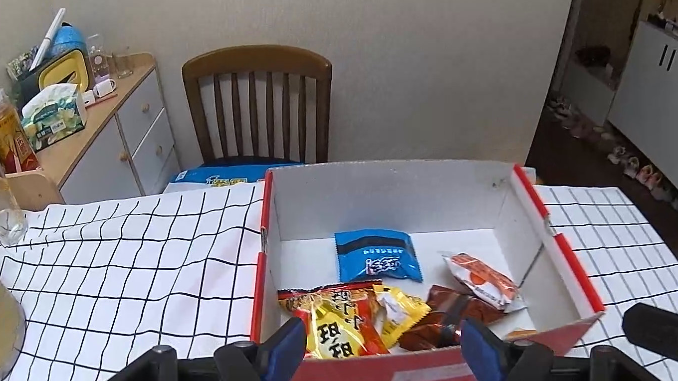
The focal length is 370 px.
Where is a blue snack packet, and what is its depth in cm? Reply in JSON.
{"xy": [367, 253], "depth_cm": 39.7}
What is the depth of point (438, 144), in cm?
127.1
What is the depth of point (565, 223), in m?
0.505
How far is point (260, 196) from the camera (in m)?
0.466
